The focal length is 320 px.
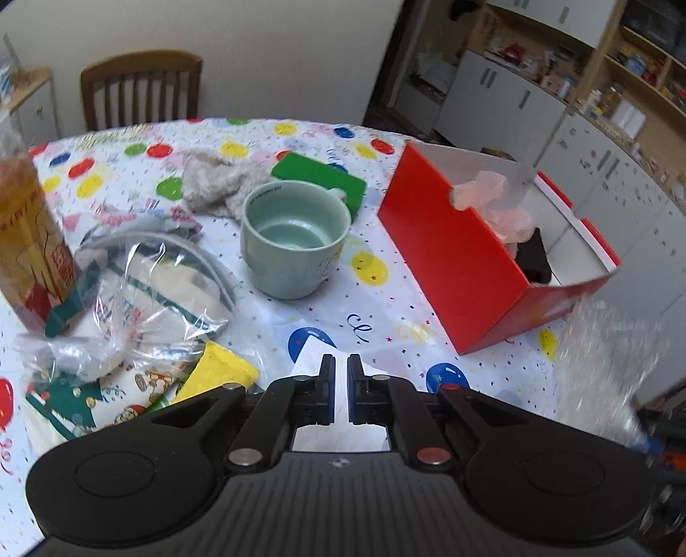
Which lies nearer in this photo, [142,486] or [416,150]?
[142,486]

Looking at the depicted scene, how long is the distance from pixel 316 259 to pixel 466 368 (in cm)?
17.0

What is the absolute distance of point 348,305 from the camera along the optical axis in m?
0.286

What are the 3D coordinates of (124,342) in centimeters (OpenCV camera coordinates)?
(-14.4, 3.9, 17.8)

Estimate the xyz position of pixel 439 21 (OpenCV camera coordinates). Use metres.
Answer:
(0.894, -2.363, 2.049)

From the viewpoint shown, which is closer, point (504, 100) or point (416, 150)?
point (416, 150)

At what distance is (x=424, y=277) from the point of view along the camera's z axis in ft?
1.036

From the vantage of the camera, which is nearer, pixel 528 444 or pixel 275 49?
pixel 528 444

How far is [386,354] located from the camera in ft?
0.861

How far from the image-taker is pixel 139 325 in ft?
0.636

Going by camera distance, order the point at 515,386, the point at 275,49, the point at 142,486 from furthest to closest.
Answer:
1. the point at 275,49
2. the point at 515,386
3. the point at 142,486

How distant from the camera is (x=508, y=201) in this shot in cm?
44.9

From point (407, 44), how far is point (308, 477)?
3173 millimetres

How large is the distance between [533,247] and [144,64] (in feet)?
3.744

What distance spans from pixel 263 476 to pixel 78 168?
47.8cm

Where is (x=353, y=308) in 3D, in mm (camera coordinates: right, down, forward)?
(12, 21, 286)

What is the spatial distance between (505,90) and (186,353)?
2.323m

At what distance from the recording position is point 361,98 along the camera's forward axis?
46.48 inches

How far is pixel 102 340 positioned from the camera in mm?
162

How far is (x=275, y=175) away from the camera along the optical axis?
325mm

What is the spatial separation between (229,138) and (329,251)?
0.324 m

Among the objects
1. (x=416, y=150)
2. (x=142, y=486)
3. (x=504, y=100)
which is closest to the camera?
(x=142, y=486)

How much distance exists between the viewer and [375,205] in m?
0.398
